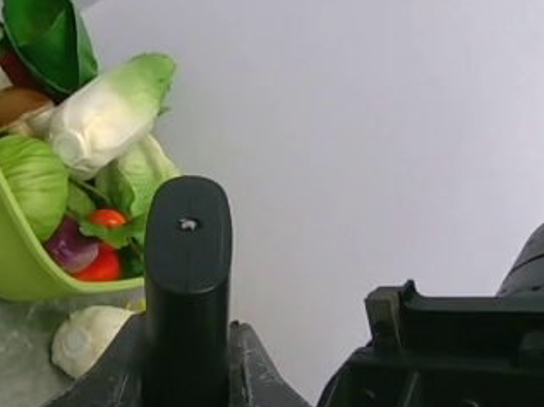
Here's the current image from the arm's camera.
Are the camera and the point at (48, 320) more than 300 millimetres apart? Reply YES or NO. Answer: YES
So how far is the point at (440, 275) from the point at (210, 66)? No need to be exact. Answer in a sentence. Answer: I'd say 398 millimetres.
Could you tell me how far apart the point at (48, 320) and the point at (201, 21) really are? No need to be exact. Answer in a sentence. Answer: That's roughly 464 millimetres.
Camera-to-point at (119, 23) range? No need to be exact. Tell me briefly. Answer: About 932 millimetres from the camera.
